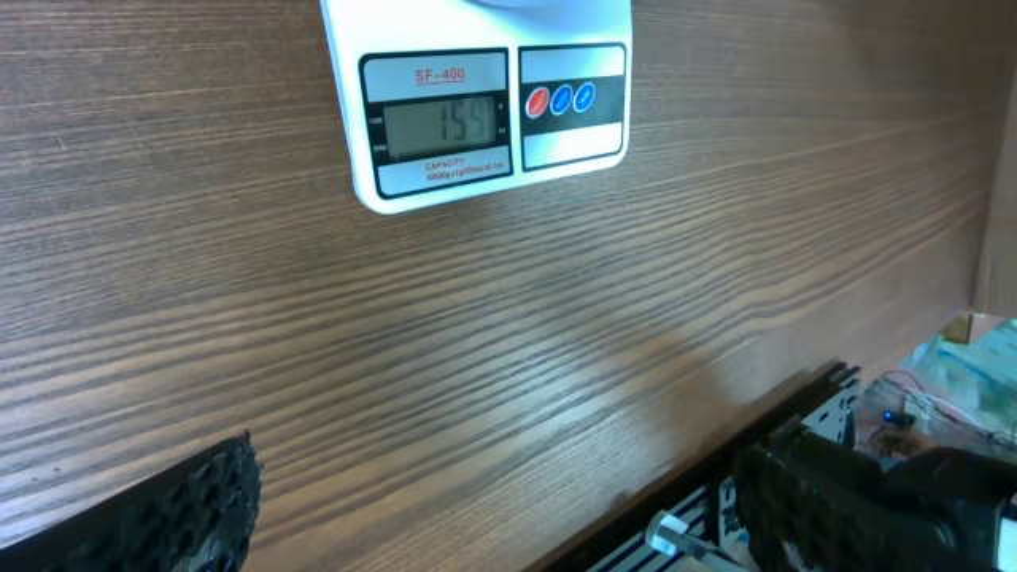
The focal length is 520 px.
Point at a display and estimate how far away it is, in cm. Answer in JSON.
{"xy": [433, 127], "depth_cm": 21.2}
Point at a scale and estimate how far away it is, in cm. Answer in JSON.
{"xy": [485, 85], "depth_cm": 22.0}
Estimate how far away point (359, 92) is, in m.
0.191
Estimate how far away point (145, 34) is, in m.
0.169
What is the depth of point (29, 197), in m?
0.162
